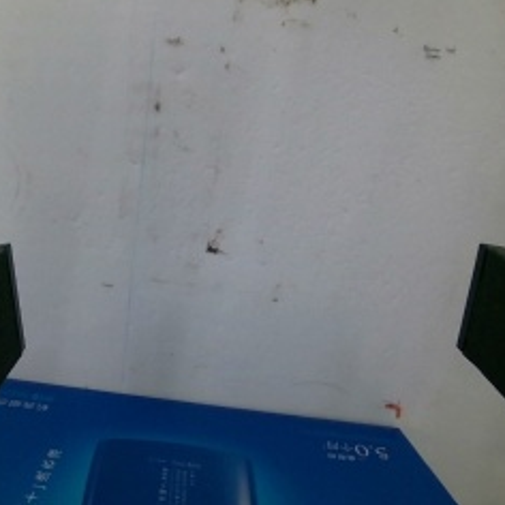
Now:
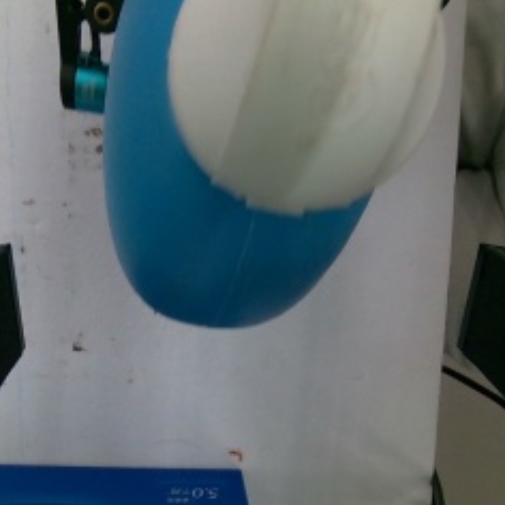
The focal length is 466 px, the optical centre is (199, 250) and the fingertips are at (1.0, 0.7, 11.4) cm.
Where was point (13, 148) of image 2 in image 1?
out of view
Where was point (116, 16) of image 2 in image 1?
out of view
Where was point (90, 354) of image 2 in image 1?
[228, 258]
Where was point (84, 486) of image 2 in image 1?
[211, 427]
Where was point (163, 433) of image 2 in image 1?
[306, 372]
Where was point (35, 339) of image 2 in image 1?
[159, 231]
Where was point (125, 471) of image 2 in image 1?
[256, 415]
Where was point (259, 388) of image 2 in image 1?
[437, 328]
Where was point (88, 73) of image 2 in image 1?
out of view
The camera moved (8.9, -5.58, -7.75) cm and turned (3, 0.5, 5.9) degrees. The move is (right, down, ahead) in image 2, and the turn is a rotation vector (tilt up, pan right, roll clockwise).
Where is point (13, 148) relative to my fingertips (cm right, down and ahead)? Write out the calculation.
Match in image 1: out of view, so can't triangulate
Depth by eye: about 30.3 cm
Right of the camera = (x - centre x) * depth / focal length = (13 - 199) * 30.3 / 466 = -12.1 cm
Down from the camera = (y - centre y) * depth / focal length = (148 - 250) * 30.3 / 466 = -6.6 cm
Offset = (right, down, depth) - fingertips = (-12.1, -6.6, 30.3) - (1.0, 0.7, 11.4) = (-13.1, -7.3, 18.9) cm
Between the fingers? no
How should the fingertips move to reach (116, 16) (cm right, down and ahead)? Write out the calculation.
Match in image 1: out of view, so can't triangulate
Depth by eye: about 12.0 cm
Right of the camera = (x - centre x) * depth / focal length = (116 - 199) * 12.0 / 466 = -2.1 cm
Down from the camera = (y - centre y) * depth / focal length = (16 - 250) * 12.0 / 466 = -6.0 cm
Offset = (right, down, depth) - fingertips = (-2.1, -6.0, 12.0) - (1.0, 0.7, 11.4) = (-3.1, -6.7, 0.6) cm
Between the fingers? no
